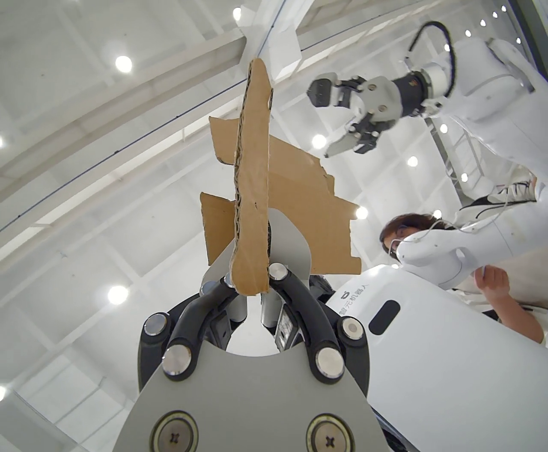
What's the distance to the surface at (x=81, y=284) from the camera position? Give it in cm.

Approximately 336.1 centimetres

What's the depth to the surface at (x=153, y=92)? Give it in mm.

Approximately 3009 millimetres

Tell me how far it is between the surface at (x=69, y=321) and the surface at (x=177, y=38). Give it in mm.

Approximately 5011 millimetres

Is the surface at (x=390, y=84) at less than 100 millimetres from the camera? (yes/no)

No

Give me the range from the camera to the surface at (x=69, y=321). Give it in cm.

Approximately 339.6 centimetres

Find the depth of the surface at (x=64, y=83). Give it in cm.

Approximately 275.2 centimetres

